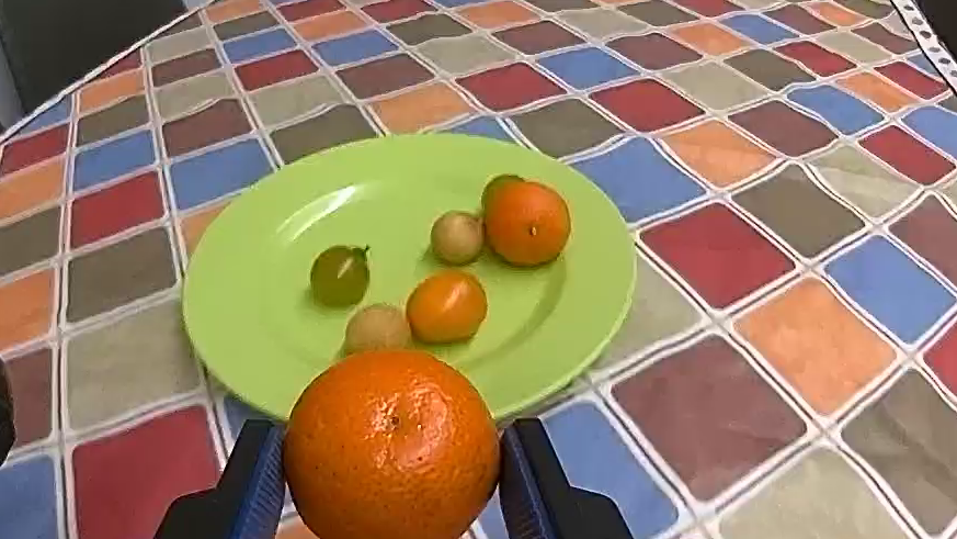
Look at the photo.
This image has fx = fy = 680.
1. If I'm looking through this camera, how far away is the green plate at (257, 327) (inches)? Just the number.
12.2
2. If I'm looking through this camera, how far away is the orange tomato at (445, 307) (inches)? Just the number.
11.2
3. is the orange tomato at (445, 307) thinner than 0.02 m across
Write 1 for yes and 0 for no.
0
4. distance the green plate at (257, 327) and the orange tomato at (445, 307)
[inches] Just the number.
3.5
